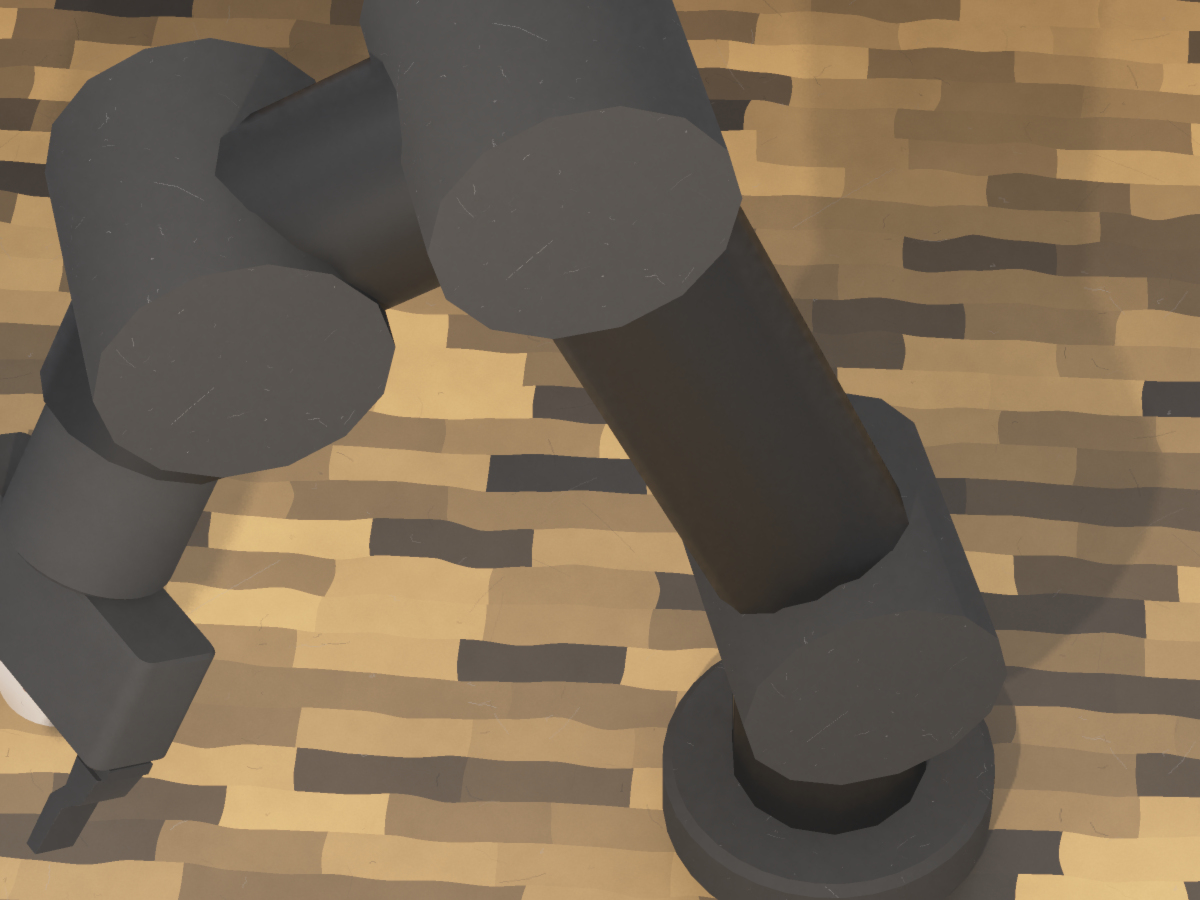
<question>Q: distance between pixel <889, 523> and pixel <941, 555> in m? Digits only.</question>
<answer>0.03</answer>
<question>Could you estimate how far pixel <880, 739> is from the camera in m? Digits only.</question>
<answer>1.56</answer>
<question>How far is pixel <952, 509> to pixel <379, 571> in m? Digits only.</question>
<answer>0.26</answer>
